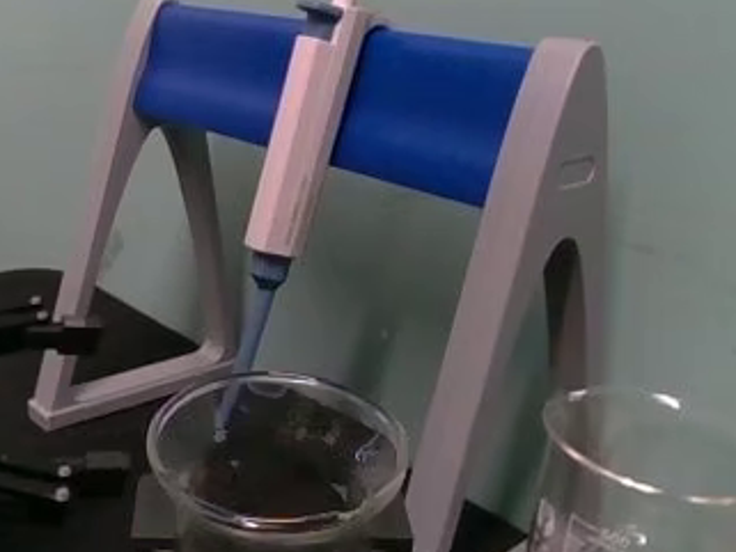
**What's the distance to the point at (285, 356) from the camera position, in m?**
0.643

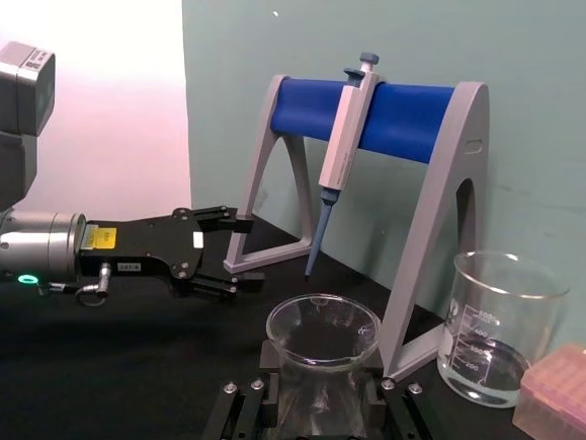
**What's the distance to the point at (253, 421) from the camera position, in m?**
0.132

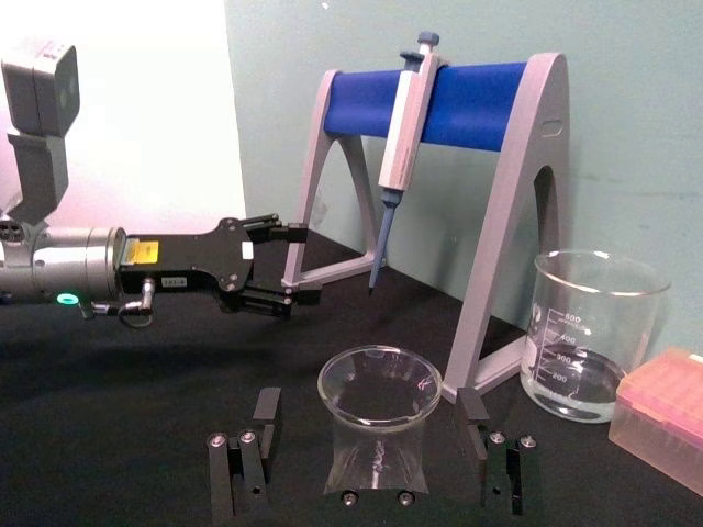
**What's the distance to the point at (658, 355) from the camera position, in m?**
0.368

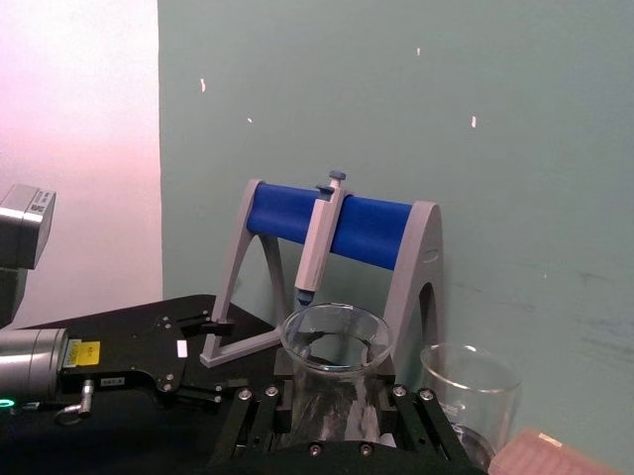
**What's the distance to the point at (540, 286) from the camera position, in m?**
0.389

